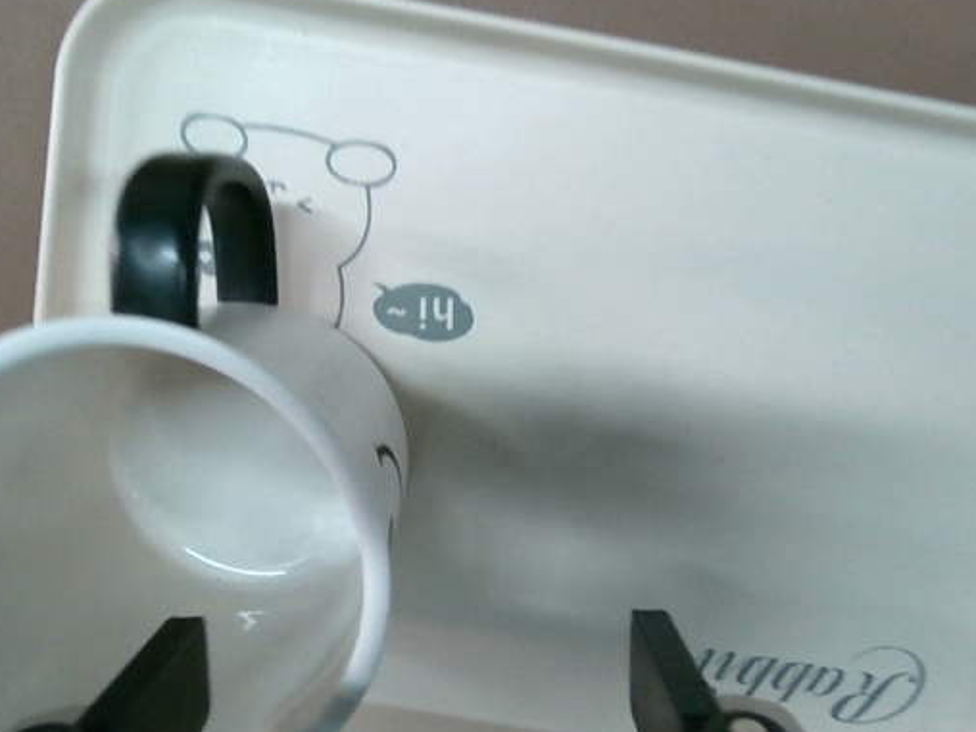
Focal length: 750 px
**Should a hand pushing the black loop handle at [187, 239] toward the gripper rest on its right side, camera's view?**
no

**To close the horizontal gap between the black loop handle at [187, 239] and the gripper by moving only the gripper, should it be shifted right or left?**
left

